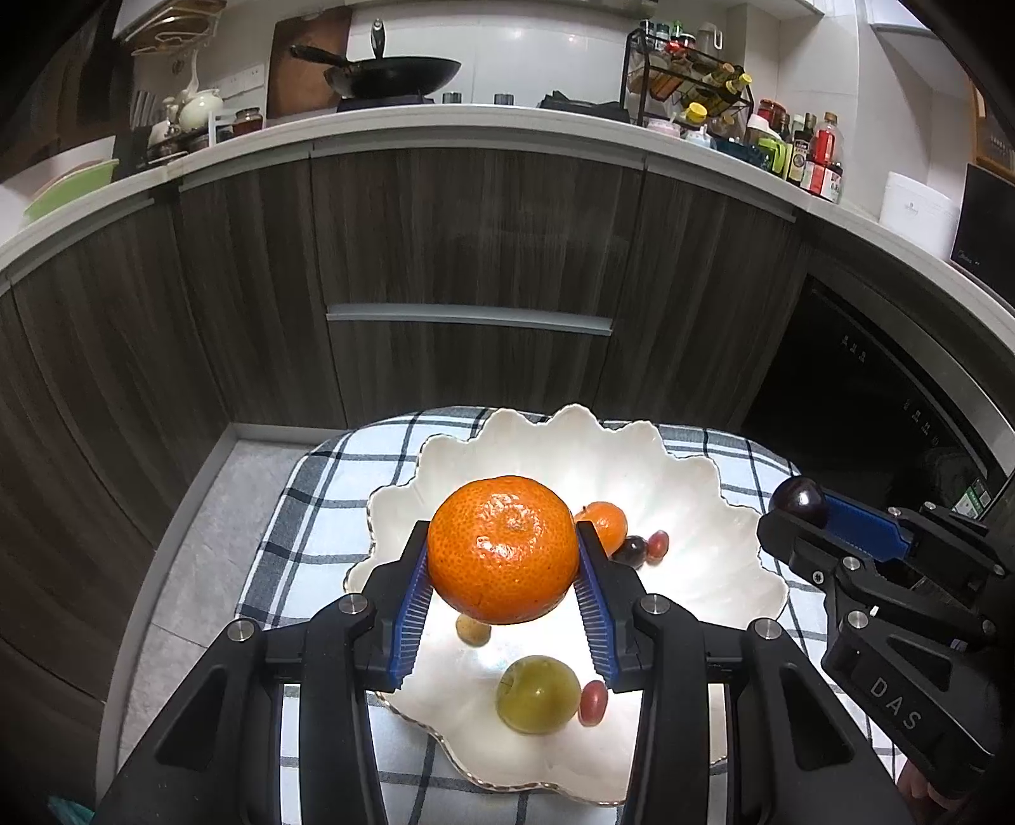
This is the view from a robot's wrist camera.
the on-screen vertical direction for getting the large orange mandarin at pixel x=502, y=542 to the yellow-green fruit at pixel x=537, y=692 is down
direction to move the white scalloped bowl at pixel x=710, y=571 to reach the large orange mandarin, left or right: left
Distance to the camera of the yellow-green fruit at pixel x=537, y=692, compared with the large orange mandarin: farther.
In distance from the camera, the yellow-green fruit at pixel x=537, y=692 compared with the white scalloped bowl at pixel x=710, y=571 is closer.
To reach the yellow-green fruit at pixel x=537, y=692, the white scalloped bowl at pixel x=710, y=571 would have to move horizontally in the image, toward the left.
